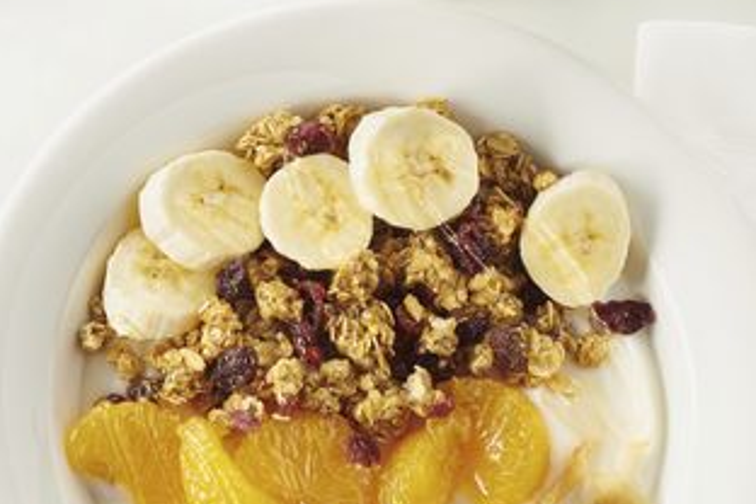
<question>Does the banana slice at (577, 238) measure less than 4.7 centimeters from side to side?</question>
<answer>yes</answer>
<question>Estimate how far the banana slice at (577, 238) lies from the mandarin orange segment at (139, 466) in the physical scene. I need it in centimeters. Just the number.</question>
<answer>13</answer>
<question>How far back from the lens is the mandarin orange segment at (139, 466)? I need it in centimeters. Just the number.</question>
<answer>73</answer>
